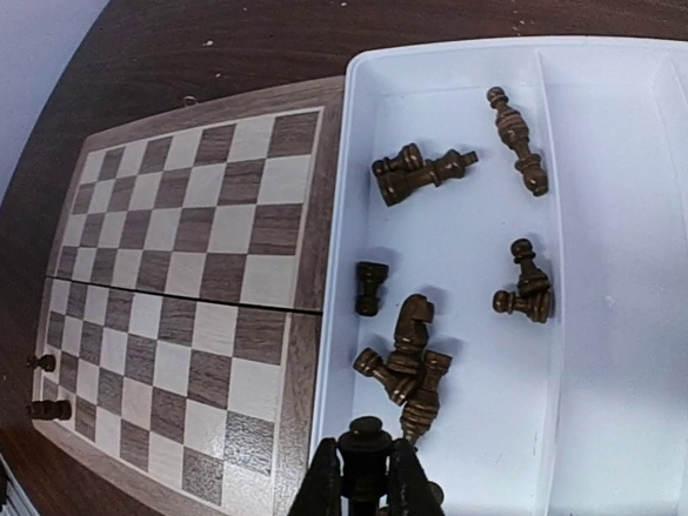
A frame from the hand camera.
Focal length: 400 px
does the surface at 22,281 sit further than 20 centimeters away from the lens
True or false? true
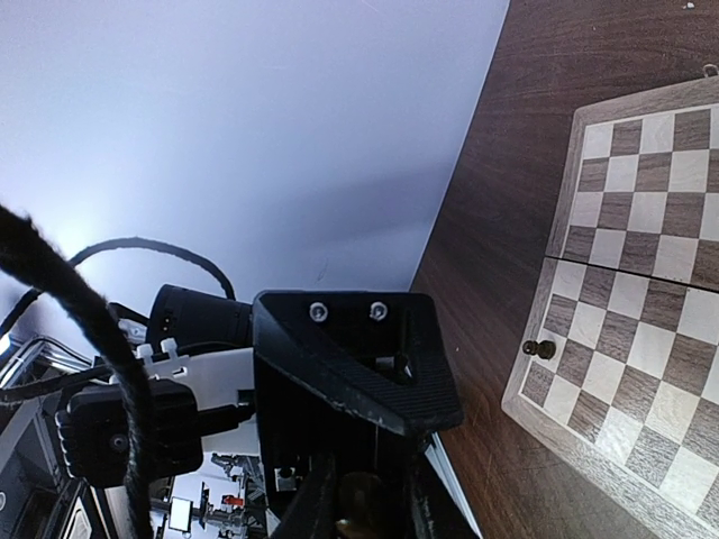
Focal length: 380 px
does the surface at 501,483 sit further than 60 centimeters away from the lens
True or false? false
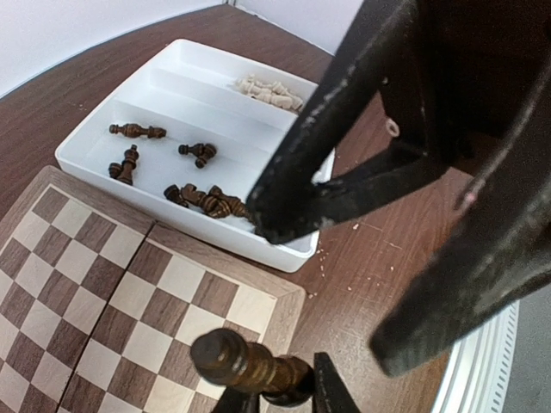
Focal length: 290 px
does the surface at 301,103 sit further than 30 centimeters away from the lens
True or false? true
